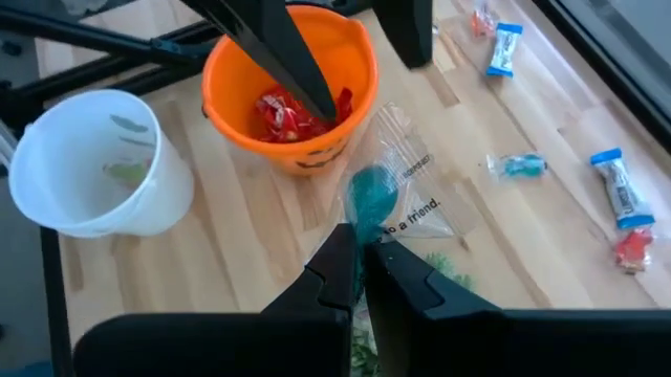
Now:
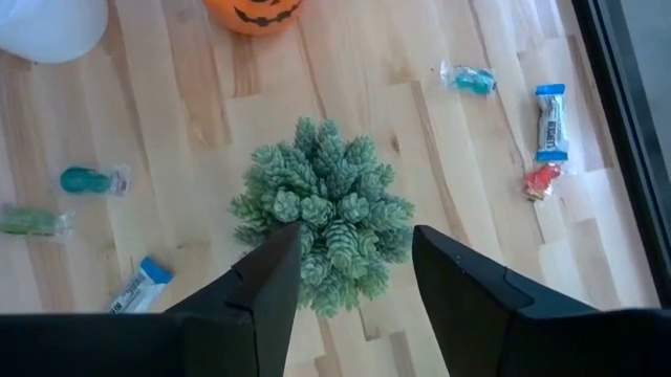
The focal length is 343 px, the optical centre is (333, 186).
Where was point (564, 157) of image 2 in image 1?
[650, 220]
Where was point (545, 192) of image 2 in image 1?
[644, 262]
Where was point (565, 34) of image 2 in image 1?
[600, 101]
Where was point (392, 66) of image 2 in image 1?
[440, 169]
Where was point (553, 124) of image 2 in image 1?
[622, 189]
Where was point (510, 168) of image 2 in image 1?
[593, 243]
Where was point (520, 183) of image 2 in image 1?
[611, 257]
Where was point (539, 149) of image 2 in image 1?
[617, 217]
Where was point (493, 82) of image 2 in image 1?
[543, 162]
